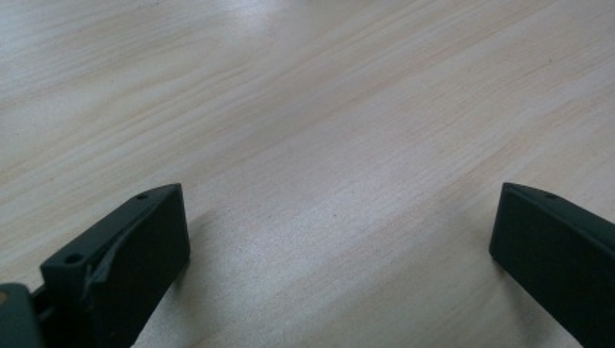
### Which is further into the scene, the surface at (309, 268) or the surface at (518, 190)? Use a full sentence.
As for the surface at (309, 268) and the surface at (518, 190), the farther away is the surface at (309, 268).

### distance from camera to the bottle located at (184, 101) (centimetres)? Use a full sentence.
I don't see a bottle.

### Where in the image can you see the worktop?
(305, 109)

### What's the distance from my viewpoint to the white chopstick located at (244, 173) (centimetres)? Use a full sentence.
There isn't a white chopstick in this view.

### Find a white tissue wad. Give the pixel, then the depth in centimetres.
I don't see any white tissue wad in this image.

